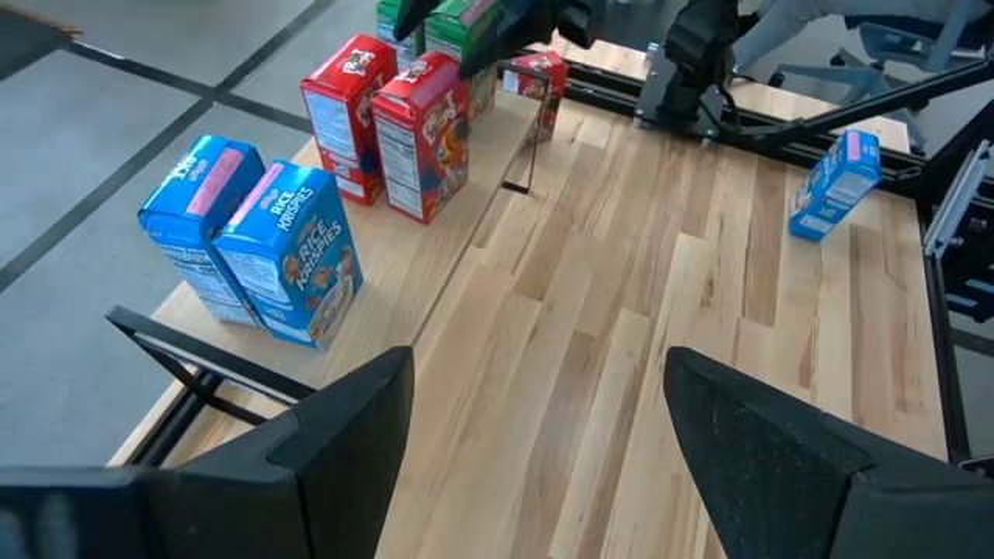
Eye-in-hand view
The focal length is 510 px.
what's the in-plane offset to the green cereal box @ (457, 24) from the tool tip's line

left by 1.9 inches, then up by 4.6 inches

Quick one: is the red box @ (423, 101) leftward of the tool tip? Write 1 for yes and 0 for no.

1

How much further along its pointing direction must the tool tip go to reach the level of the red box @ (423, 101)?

11.3 inches

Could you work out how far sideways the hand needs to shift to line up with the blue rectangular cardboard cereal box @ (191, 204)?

left by 7.6 inches

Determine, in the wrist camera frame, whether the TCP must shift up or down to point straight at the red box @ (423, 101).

up

